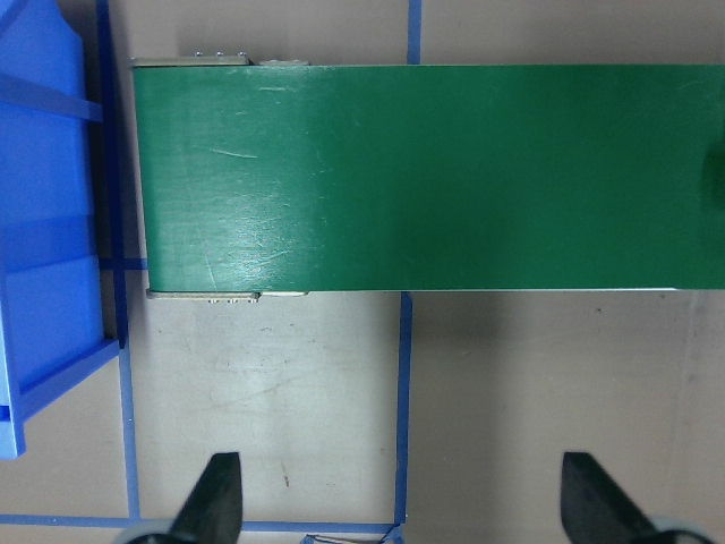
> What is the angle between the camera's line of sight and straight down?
~9 deg
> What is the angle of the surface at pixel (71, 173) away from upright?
~0 deg
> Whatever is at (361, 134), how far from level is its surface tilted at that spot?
~1 deg
